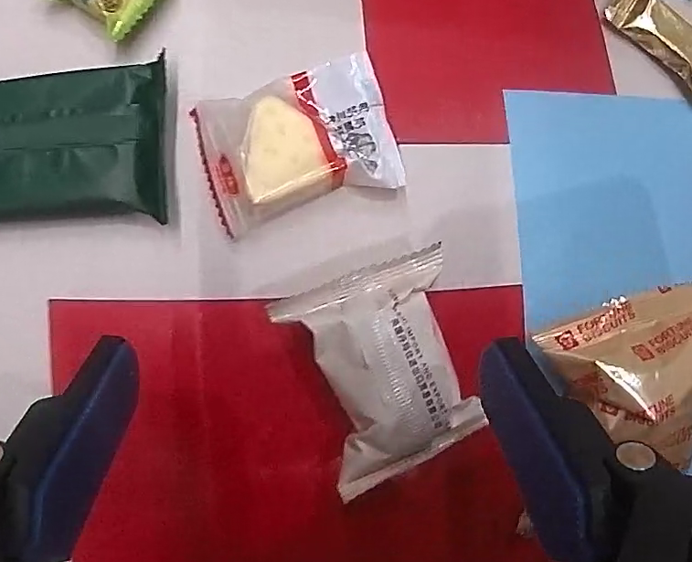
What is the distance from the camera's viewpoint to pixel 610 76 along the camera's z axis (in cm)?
18.8

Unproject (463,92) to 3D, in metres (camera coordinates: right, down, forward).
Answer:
(0.041, -0.062, 0.179)

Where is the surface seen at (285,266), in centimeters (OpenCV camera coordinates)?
(-1.8, -0.4, 16.9)

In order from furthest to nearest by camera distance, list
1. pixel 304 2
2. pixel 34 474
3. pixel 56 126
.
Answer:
pixel 304 2 > pixel 56 126 > pixel 34 474

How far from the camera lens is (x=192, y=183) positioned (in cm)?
16.7

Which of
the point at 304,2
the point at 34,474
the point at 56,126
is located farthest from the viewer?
the point at 304,2

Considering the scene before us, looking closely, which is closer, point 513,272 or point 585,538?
point 585,538

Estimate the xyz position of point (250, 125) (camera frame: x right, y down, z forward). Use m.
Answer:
(-0.028, -0.045, 0.159)

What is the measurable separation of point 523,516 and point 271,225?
0.129m

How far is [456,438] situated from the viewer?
0.148 meters

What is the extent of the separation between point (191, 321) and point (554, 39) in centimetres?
16.1

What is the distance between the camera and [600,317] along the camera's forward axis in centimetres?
15.8

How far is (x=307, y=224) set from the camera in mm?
171

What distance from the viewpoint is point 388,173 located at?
0.540 ft

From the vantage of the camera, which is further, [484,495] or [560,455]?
[484,495]

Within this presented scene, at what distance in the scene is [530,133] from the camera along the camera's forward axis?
0.182 metres

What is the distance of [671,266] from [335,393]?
0.134 meters

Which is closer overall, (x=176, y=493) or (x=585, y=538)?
(x=585, y=538)

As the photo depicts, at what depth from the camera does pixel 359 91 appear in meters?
0.163

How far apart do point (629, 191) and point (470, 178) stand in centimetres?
6.4

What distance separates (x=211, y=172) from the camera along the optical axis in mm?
165

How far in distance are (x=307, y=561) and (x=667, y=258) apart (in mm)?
165

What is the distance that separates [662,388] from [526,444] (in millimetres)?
77
